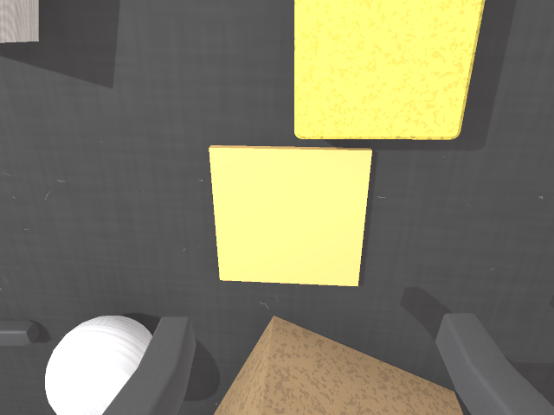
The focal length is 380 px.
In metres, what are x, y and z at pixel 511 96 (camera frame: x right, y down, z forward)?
(0.115, -0.055, 0.186)

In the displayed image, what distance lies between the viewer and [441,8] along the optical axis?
149mm

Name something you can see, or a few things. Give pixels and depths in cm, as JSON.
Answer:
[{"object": "tile", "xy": [290, 213], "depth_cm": 21.7}, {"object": "ball", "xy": [94, 364], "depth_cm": 21.4}]

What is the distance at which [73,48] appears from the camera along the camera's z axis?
0.634ft

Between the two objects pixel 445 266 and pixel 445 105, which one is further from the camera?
pixel 445 266

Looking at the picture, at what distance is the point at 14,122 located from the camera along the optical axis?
21.3 centimetres

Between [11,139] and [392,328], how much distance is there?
260mm

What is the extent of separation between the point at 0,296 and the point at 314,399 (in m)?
0.228

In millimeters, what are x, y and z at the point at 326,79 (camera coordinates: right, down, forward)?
(21, -55, 163)

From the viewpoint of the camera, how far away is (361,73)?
161 millimetres

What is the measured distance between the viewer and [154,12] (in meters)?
0.183

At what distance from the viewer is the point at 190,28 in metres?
0.185

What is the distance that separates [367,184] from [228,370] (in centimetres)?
17.5

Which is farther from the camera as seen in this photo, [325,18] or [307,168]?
[307,168]

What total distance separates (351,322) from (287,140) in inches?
5.12

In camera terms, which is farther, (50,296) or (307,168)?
(50,296)

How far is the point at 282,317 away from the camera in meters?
0.256

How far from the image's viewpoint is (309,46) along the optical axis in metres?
0.158
